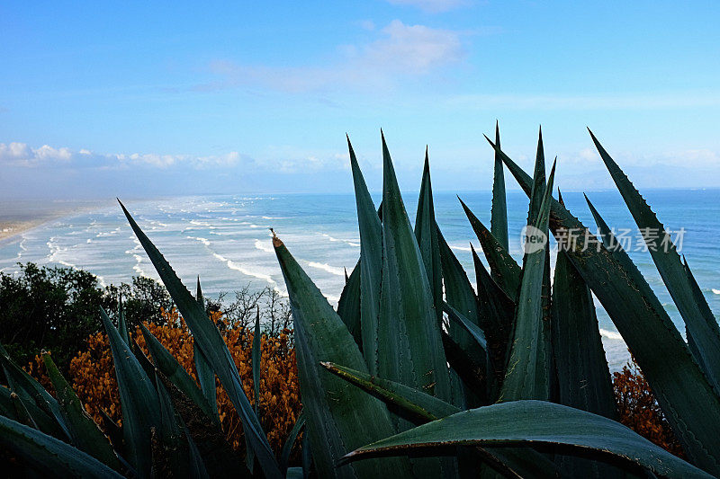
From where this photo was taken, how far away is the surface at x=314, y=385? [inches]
97.7 in
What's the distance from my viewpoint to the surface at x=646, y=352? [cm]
257.6 cm
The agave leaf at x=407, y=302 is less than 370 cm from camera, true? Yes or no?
Yes
